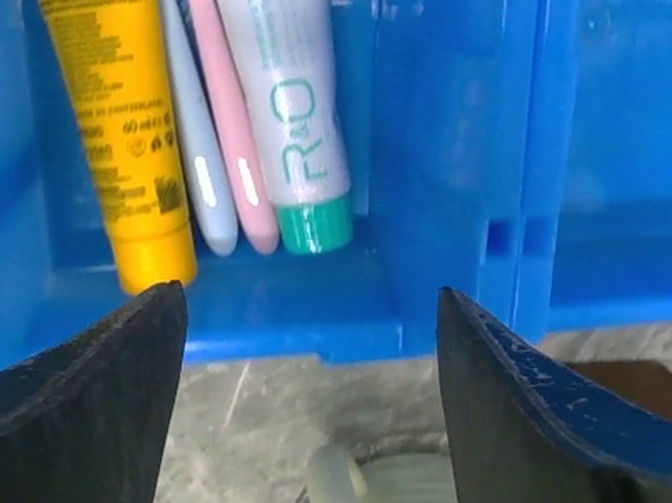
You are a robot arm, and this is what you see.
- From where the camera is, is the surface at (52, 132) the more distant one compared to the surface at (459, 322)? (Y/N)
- Y.
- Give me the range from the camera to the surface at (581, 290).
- 28.0 centimeters.
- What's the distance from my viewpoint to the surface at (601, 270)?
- 29.6 centimeters.
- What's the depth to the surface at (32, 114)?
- 25.4 centimeters.
